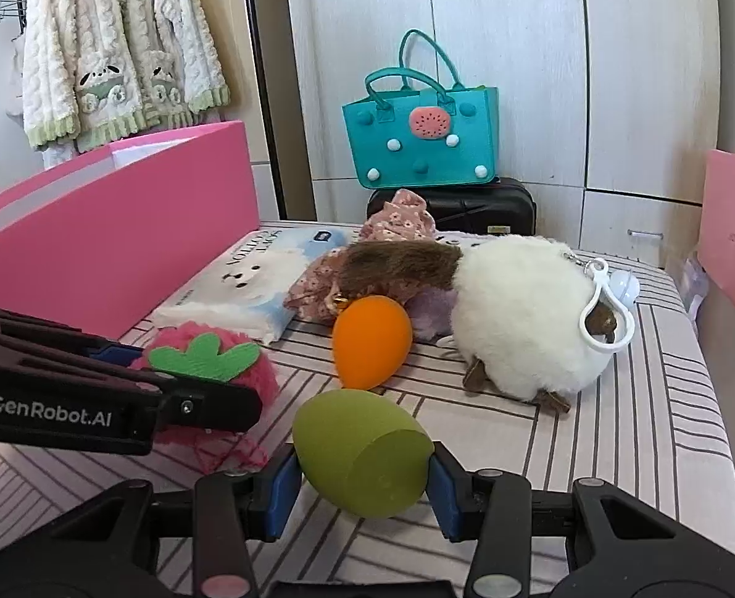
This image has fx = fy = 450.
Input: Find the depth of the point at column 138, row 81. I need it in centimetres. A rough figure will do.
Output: 97 cm
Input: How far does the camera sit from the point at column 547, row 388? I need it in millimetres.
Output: 191 mm
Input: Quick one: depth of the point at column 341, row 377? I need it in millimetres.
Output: 221 mm
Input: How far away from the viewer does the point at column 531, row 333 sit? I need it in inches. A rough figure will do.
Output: 7 in
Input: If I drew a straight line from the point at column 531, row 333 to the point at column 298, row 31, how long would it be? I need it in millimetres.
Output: 1100 mm
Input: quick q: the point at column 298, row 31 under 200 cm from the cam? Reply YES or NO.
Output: YES
